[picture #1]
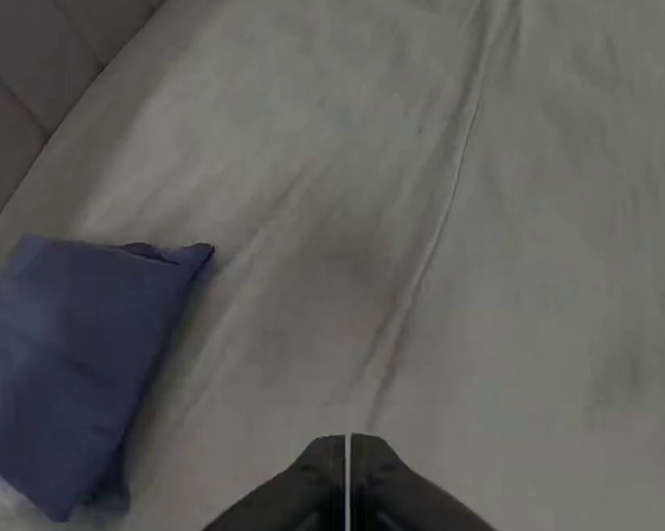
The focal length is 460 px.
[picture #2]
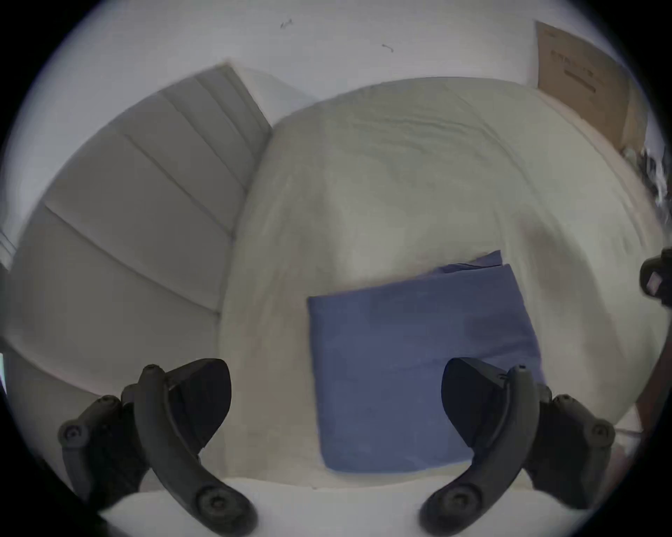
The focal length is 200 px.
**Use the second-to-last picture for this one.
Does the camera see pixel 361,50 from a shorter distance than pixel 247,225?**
Nope.

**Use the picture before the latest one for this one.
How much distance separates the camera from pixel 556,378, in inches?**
Around 7.3 in.

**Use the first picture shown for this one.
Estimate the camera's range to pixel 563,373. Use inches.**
Around 7.3 in.

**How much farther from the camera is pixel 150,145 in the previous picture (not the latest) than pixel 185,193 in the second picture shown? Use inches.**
6.1 in.

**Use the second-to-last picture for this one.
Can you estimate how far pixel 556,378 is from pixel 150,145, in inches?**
Around 15.5 in.

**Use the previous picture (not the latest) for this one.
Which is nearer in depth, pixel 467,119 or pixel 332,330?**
Pixel 332,330.

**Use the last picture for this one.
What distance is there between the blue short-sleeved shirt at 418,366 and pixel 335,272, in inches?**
Around 5.8 in.

